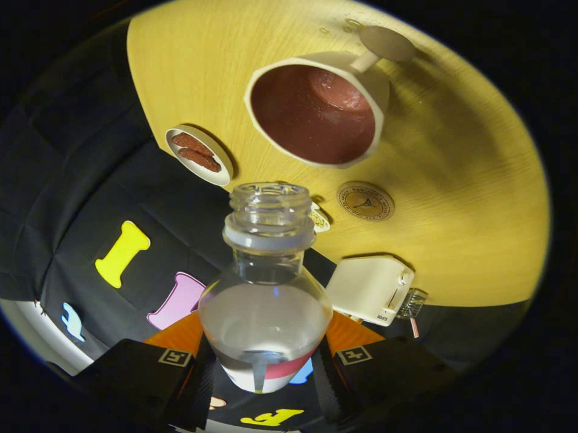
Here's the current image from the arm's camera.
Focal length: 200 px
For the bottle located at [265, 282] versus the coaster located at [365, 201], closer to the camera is the bottle.
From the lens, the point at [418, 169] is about 7.7 inches away.
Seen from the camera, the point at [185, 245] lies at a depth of 24.8 inches.
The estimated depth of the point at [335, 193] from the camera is 13.0 inches.
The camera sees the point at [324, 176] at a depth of 12.2 inches.
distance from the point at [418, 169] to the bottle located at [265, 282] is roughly 9.0 inches
